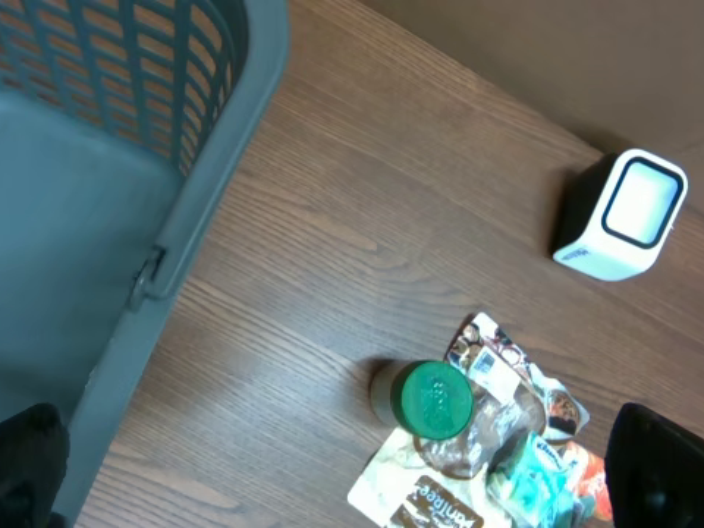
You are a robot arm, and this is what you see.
Depth-wise, which is further back, the spot at (156, 399) or the spot at (644, 255)?
1) the spot at (156, 399) 2) the spot at (644, 255)
2
Which has more distance from the camera: the spot at (2, 289) or the spot at (231, 184)?
1) the spot at (2, 289) 2) the spot at (231, 184)
2
Taking the spot at (35, 377) as the reference, how far behind it is the spot at (585, 156) in depth?
1) 23.3 centimetres 2) 12.5 centimetres
1
Estimate the true distance between the spot at (156, 399) and the spot at (644, 255).
1) 113.9 centimetres 2) 51.5 centimetres 3) 76.6 centimetres 4) 169.4 centimetres
2
How far is it from the spot at (35, 377) over to the spot at (585, 156)?
1) 40.1 centimetres 2) 64.4 centimetres 3) 103.4 centimetres
2
How much distance lies between the spot at (231, 184) and the spot at (107, 379), point to point?
1) 7.4 centimetres 2) 15.6 centimetres 3) 69.4 centimetres 4) 32.9 centimetres
4
